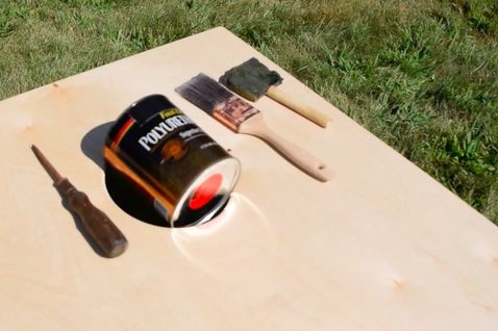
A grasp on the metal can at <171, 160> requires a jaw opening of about 0.3 feet.
